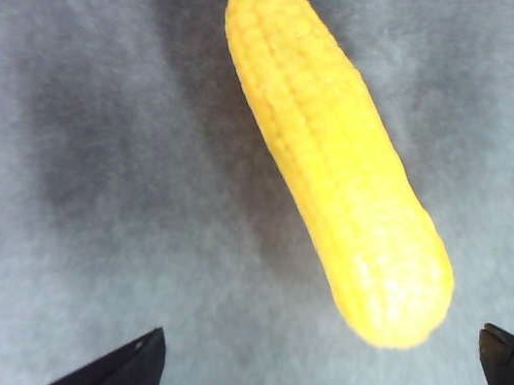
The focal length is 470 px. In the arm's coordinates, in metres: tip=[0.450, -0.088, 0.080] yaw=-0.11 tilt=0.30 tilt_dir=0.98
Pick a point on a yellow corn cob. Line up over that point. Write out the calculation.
Yellow corn cob: pixel (342, 175)
Spot straight below the gripper: (301, 294)
Error right in the image: about 0.011 m
Error up in the image: about 0.048 m
Image right, in the arm's axes = (cos(yaw), sin(yaw)) = (cos(-0.11), sin(-0.11)) = (0.994, -0.110)
Image up, in the arm's axes = (-sin(yaw), cos(yaw)) = (0.110, 0.994)
Move = error right * image right + error up * image up = 0.011 * (0.994, -0.110) + 0.048 * (0.110, 0.994) = (0.016, 0.047) m
Target = tip + move = (0.450, -0.088) + (0.016, 0.047) = (0.466, -0.041) m
Distance to move = sqrt(0.016^2 + 0.047^2) = 0.050 m
Lined up before the move (within 0.02 m)? 0.050 >= 0.02, so no
